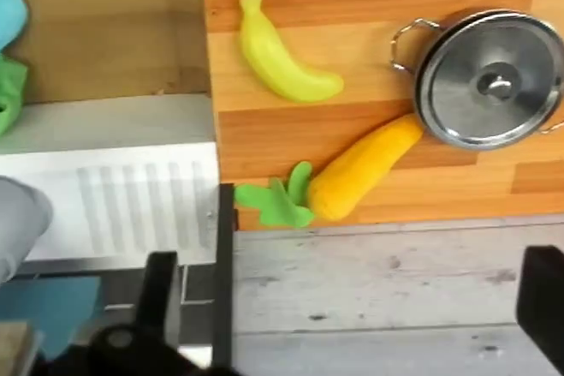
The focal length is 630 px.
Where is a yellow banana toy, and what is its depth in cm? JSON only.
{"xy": [286, 68], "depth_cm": 42.7}
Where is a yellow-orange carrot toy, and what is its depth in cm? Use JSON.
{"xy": [365, 168], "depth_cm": 46.4}
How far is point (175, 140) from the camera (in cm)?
49.7
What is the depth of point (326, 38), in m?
0.441
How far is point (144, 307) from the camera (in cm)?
12.7
